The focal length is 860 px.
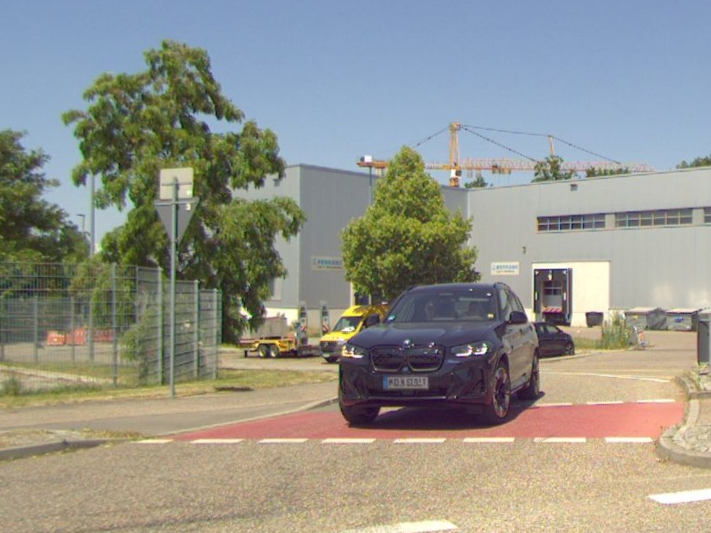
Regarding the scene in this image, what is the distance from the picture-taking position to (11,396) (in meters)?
12.6

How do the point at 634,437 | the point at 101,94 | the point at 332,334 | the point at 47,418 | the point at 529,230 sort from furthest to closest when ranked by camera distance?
the point at 529,230 → the point at 332,334 → the point at 101,94 → the point at 47,418 → the point at 634,437

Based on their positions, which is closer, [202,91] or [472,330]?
[472,330]

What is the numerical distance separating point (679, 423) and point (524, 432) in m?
1.51

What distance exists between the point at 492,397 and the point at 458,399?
1.84 metres

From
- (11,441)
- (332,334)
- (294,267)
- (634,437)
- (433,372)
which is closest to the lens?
(634,437)

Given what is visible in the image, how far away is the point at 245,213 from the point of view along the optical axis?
24.9m

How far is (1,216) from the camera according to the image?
121 ft

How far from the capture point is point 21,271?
33.9 m

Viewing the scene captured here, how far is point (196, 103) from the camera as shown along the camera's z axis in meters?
27.8

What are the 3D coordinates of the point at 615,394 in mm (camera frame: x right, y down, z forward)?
(3474, 1651, 11172)

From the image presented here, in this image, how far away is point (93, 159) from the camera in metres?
26.7

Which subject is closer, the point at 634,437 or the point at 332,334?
the point at 634,437

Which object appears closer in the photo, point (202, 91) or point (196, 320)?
point (196, 320)

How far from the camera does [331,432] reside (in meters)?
8.77

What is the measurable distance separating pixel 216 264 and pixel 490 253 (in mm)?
50021

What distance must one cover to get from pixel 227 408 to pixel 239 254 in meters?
14.8

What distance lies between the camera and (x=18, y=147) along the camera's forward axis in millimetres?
35513

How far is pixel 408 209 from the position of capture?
39.5 meters

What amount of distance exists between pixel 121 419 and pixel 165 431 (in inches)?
29.4

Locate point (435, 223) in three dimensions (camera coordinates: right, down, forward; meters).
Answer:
(3.56, -1.80, 37.92)

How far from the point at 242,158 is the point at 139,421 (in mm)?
16843

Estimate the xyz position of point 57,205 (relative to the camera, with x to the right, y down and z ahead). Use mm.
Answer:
(-11756, -2341, 37613)
